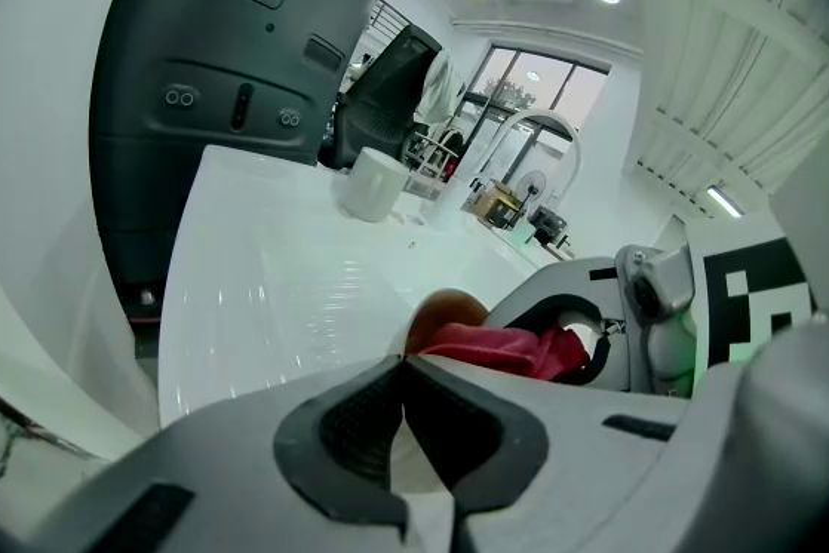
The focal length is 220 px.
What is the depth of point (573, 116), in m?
3.55
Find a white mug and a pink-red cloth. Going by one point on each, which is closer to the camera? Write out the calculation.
White mug: pixel (375, 178), depth ≈ 30.8 cm
Pink-red cloth: pixel (510, 350), depth ≈ 11.4 cm
Comparison: 11.4 < 30.8
Closer: pink-red cloth
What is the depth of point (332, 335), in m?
0.16
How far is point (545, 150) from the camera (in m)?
4.01
